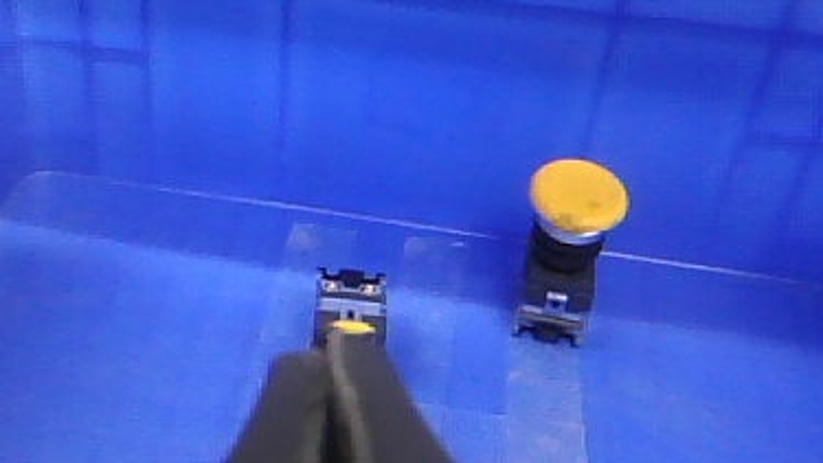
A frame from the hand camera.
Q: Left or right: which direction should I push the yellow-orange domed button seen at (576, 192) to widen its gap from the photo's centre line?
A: right
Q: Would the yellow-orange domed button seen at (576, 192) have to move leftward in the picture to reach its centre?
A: yes
